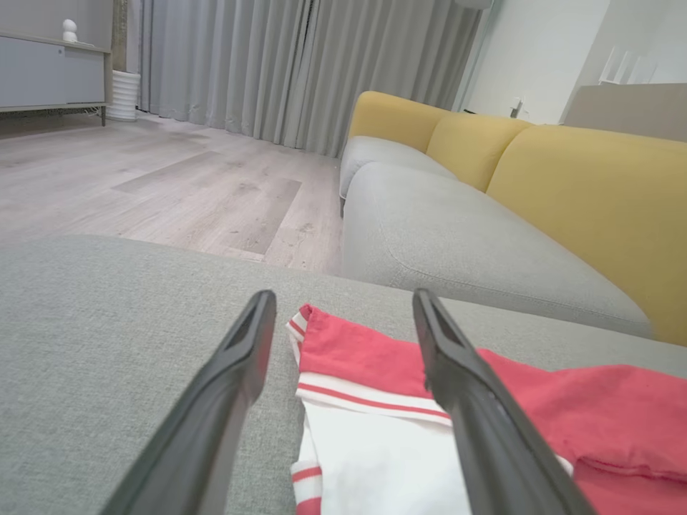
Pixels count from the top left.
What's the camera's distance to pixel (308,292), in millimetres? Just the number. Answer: 351
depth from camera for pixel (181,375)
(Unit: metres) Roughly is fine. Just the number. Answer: 0.21
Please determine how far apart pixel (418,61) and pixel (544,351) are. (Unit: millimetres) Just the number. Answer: 3518
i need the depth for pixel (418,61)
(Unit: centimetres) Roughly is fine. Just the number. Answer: 326
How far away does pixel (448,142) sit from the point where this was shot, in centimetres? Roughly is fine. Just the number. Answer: 221
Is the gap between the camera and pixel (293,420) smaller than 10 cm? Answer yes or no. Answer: no
